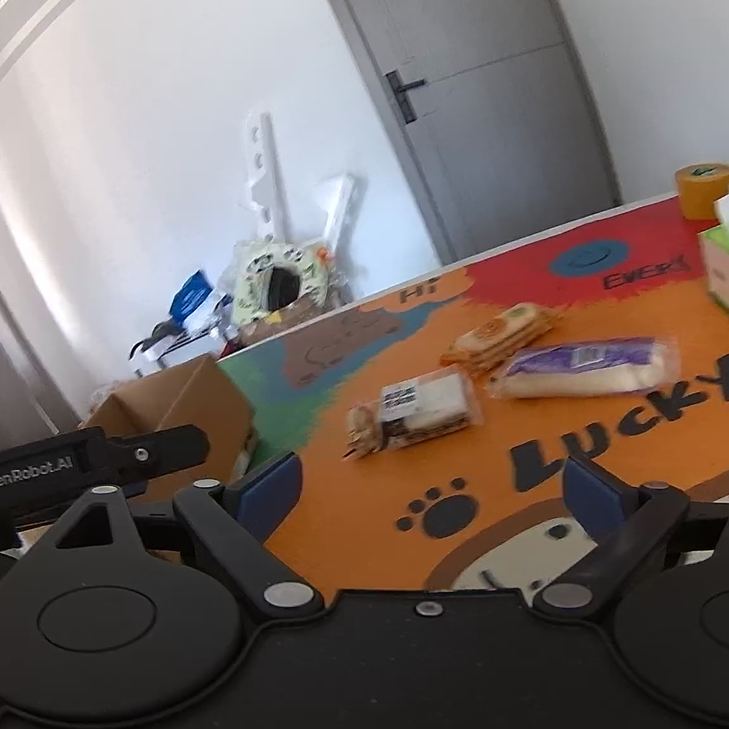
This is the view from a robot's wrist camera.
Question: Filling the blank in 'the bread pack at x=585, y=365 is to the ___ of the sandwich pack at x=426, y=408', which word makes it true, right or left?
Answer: Right

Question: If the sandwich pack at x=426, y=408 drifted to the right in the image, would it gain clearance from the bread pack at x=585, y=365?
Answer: No

